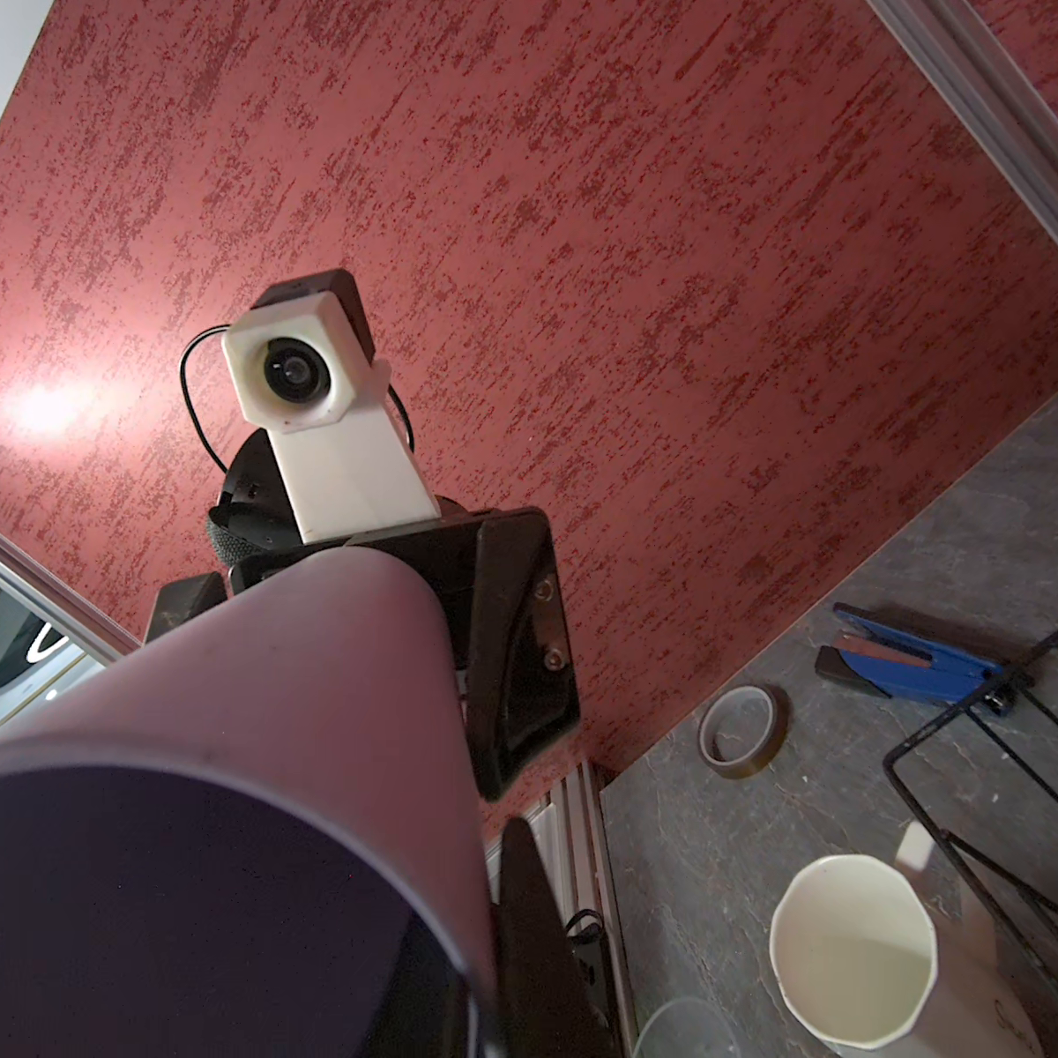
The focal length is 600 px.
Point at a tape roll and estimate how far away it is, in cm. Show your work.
Location: (740, 765)
Edge pixels: (710, 768), (776, 691)
Span in the image = sqrt((776 - 710)**2 + (768 - 691)**2) = 101 px
Real span ~ 9.8 cm
Distance = focal length * real span / span in the image = 600 * 9.8 / 101 = 58.2 cm
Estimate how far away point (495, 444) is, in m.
0.665
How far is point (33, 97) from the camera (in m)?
0.595
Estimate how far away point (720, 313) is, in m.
0.608
